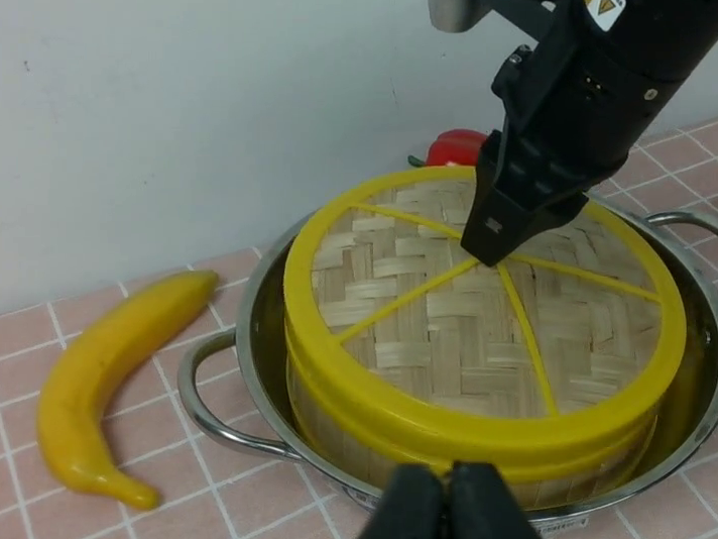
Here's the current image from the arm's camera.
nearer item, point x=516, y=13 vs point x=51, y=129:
point x=516, y=13
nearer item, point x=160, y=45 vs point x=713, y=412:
point x=713, y=412
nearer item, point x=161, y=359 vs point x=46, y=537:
point x=46, y=537
